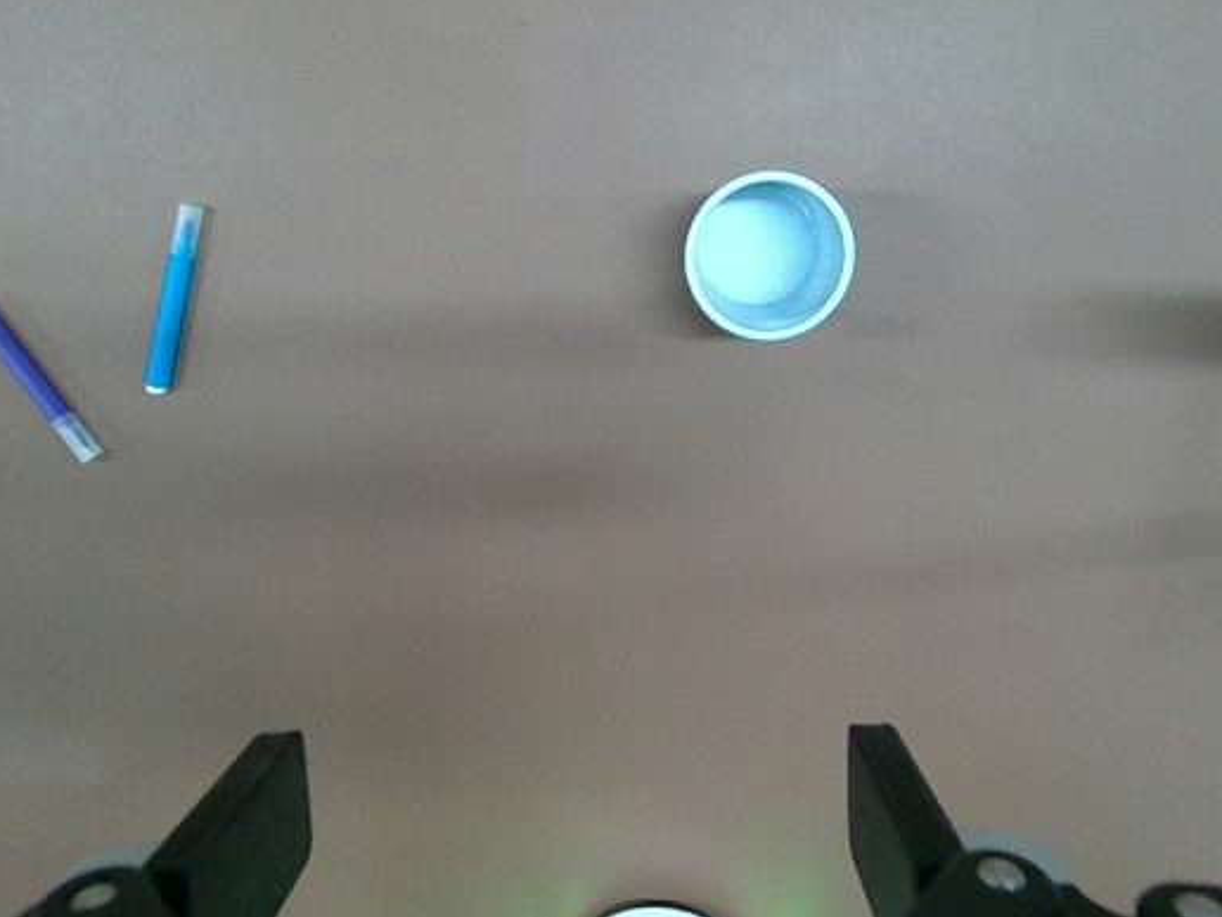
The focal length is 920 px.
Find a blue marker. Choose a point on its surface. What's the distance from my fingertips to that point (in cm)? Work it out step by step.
Where the fingertips would meet: at (579, 742), depth ~ 16.4 cm
Blue marker: at (174, 297), depth ~ 60.6 cm
Forward = object depth - fingertip depth = 60.6 - 16.4 = 44.2 cm
Right of the fingertips ~ -29.9 cm
Down from the fingertips ~ -13.4 cm
Straight-line distance = sqrt(forward**2 + right**2 + down**2) = sqrt(44.2**2 + (-29.9)**2 + (-13.4)**2) = 55.0 cm
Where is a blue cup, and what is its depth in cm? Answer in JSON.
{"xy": [770, 259], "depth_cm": 57.6}
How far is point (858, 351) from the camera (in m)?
0.594
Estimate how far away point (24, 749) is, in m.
0.711
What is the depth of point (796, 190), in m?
0.504
